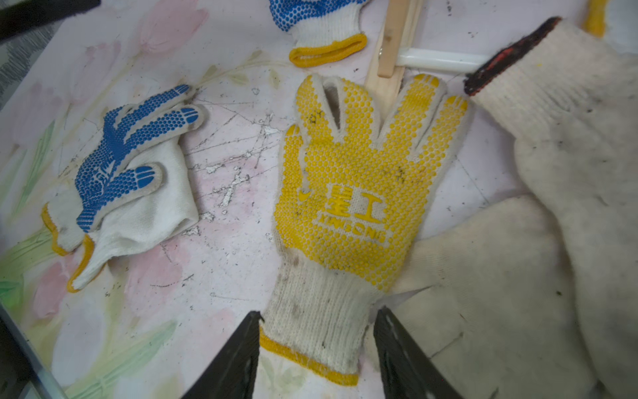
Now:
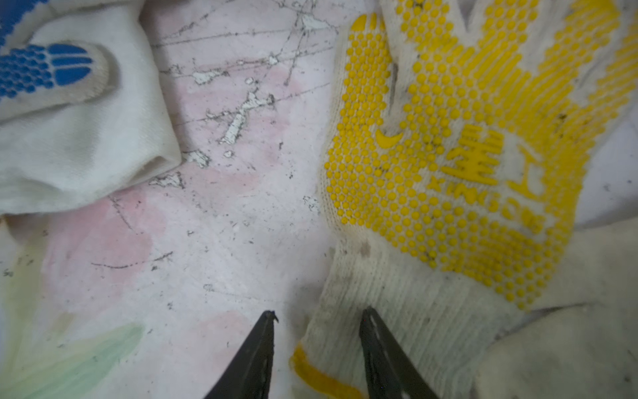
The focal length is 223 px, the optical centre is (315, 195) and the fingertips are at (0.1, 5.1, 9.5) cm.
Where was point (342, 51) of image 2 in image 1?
[282, 147]
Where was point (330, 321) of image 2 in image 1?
[276, 307]
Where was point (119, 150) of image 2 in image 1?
[166, 217]
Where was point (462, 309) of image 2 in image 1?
[347, 293]
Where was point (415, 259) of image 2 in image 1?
[317, 263]
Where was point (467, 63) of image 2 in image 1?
[332, 153]
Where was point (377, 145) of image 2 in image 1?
[298, 199]
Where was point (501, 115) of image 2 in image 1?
[351, 178]
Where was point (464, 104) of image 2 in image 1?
[330, 175]
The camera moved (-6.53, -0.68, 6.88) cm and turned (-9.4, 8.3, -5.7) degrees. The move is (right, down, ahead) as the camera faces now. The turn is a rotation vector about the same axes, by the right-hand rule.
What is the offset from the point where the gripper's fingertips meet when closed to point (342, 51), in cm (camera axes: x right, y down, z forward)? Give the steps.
In image 1: (282, 147)
Lens distortion: small
With the camera's turn undone = (282, 147) rotated by (9.4, -8.3, 5.7) degrees = (253, 100)
Disparity in x = 253 - 342 = -89 px
Pixels from centre = 253 - 315 = -62 px
Depth = (focal length · move right - pixels from centre · move ahead) / disparity = (223 · (-6.53) - (-62) · 6.88) / (-89) = (-1456.19 - (-426.56)) / (-89) = -1029.63 / (-89) = 11.6 cm
Right of the camera ≈ 1.4 cm
Down from the camera ≈ -6.9 cm
Offset = (right, down, depth) - fingertips = (1.4, -6.9, 11.6) - (0.1, 5.1, 9.5) = (1.3, -12.0, 2.1) cm
Is that point where the fingertips would close? no
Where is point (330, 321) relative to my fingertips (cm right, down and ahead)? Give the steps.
In image 1: (276, 307)
Lens distortion: small
With the camera's turn undone = (276, 307) rotated by (9.4, -8.3, 5.7) degrees = (236, 262)
Disparity in x = 236 - 330 = -94 px
Pixels from centre = 236 - 315 = -79 px
Depth = (focal length · move right - pixels from centre · move ahead) / disparity = (223 · (-6.53) - (-79) · 6.88) / (-94) = (-1456.19 - (-543.52)) / (-94) = -912.67 / (-94) = 9.7 cm
Right of the camera ≈ 0.6 cm
Down from the camera ≈ 5.1 cm
Offset = (right, down, depth) - fingertips = (0.6, 5.1, 9.7) - (0.1, 5.1, 9.5) = (0.5, 0.0, 0.2) cm
Is that point where the fingertips would close? yes
